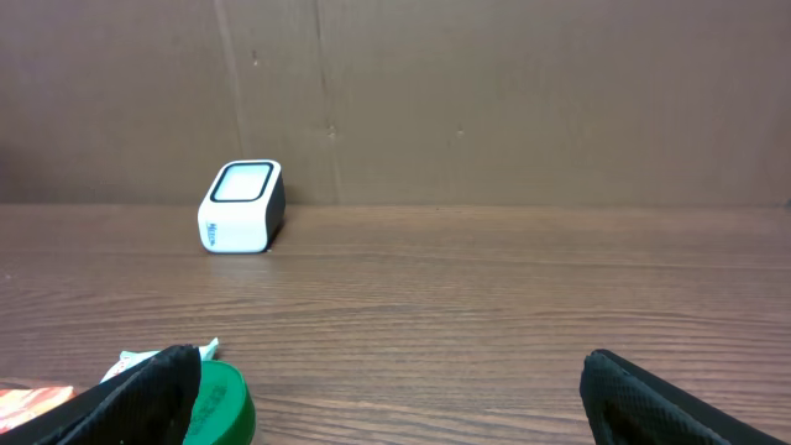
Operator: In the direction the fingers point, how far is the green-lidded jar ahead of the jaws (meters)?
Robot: 0.075 m
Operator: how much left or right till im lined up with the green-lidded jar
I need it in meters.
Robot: Left 0.087 m
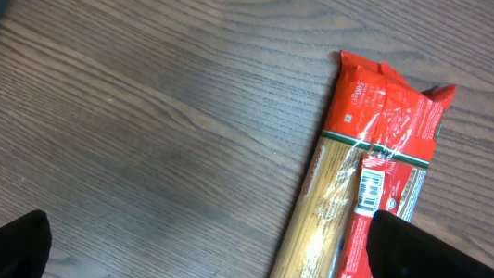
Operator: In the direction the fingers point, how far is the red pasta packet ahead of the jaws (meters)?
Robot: 0.125 m
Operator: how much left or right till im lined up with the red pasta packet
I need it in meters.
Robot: Right 0.140 m
